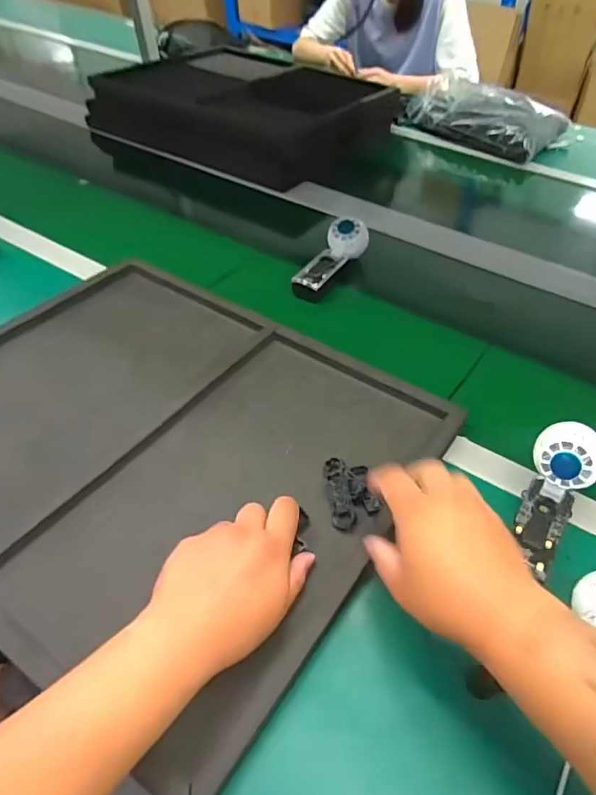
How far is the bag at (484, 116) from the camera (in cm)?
124.0
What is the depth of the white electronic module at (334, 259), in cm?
77.2
